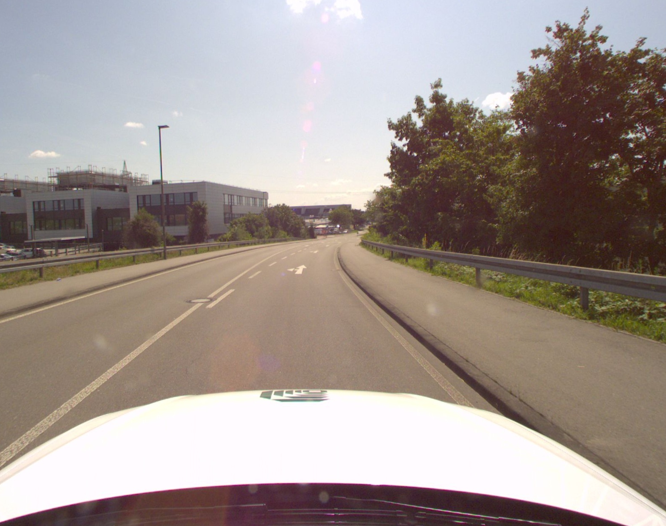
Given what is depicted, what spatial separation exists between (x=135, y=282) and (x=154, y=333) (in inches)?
316

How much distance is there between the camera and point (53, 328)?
6.47m

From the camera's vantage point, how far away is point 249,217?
6804 centimetres

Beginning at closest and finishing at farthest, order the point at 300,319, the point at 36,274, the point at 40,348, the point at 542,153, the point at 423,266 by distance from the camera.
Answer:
1. the point at 40,348
2. the point at 300,319
3. the point at 542,153
4. the point at 36,274
5. the point at 423,266

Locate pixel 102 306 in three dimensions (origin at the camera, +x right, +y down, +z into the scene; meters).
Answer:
(-5.00, 0.95, 8.43)

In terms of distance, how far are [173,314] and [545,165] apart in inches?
441

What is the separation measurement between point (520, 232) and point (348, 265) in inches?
302

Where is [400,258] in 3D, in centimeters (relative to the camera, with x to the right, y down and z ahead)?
(315, -27, 2044)

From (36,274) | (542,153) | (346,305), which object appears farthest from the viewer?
(36,274)

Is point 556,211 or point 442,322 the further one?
point 556,211

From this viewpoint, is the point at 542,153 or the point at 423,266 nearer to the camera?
the point at 542,153

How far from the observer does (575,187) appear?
1181cm

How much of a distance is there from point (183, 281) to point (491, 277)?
9226 millimetres

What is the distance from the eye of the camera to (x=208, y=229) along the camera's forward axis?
43.5 metres

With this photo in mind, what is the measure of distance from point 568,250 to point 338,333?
8489 millimetres

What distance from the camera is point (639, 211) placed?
1067cm

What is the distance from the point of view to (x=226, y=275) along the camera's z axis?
50.5ft

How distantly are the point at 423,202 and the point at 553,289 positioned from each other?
1992 centimetres

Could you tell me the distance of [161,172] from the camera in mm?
23631

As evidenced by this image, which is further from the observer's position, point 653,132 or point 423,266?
point 423,266

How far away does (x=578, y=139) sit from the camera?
10.8 metres

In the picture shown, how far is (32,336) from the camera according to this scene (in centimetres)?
597

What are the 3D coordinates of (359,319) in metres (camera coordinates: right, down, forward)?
(0.42, 0.98, 7.45)
